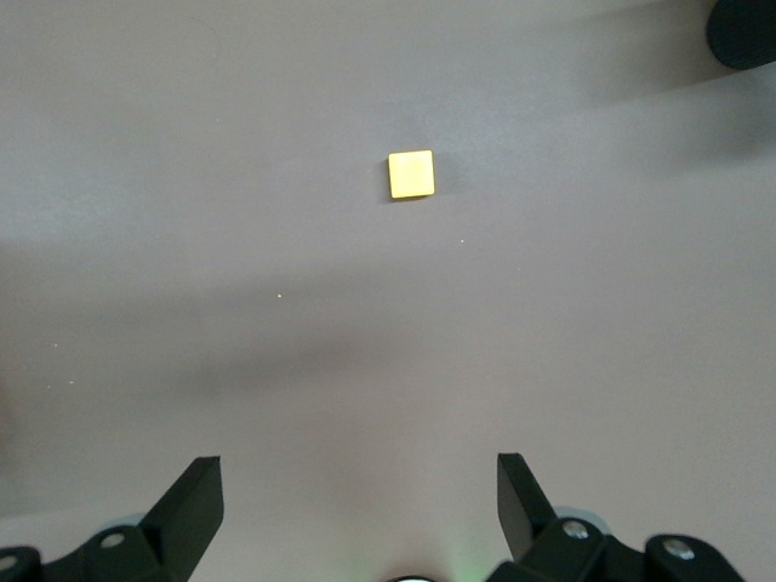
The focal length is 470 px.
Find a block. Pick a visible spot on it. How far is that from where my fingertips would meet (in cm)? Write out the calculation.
Where the fingertips would meet: pixel (360, 463), depth: about 16.4 cm
Block: pixel (411, 173), depth: about 54.2 cm
Forward = object depth - fingertip depth = 54.2 - 16.4 = 37.8 cm
Right of the fingertips: about 3.5 cm
Down from the fingertips: about -19.7 cm
Distance = sqrt(forward^2 + right^2 + down^2) = sqrt(37.8^2 + 3.5^2 + (-19.7)^2) = 42.8 cm
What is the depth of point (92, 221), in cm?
59.5
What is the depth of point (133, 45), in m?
0.56
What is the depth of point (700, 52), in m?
0.55
